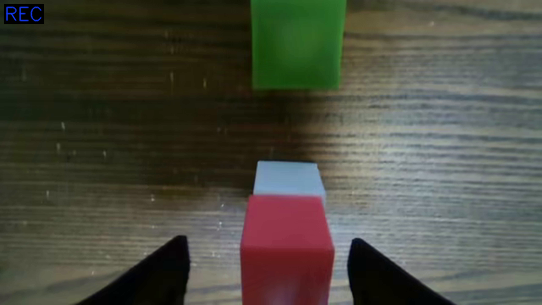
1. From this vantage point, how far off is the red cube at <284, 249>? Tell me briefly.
Looks like 7.2 centimeters.
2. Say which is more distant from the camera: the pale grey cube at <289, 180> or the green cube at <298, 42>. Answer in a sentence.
The farther one is the pale grey cube.
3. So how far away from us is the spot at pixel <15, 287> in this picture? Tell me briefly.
Roughly 15.4 centimeters from the viewpoint.
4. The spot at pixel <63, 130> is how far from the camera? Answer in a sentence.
The spot at pixel <63, 130> sits about 11.7 centimeters away.
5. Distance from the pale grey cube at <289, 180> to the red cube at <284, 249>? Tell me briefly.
Estimated: 3.7 centimeters.
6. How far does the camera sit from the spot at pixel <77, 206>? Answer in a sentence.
That's 13.1 centimeters.
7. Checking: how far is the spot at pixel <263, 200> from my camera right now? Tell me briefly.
9.3 centimeters, roughly.
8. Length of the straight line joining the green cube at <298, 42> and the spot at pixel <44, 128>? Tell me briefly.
Roughly 11.3 centimeters in a straight line.
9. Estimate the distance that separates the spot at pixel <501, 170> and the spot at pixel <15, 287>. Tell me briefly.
Roughly 25.5 centimeters.
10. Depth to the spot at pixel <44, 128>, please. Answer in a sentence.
It's roughly 11.6 centimeters from the lens.
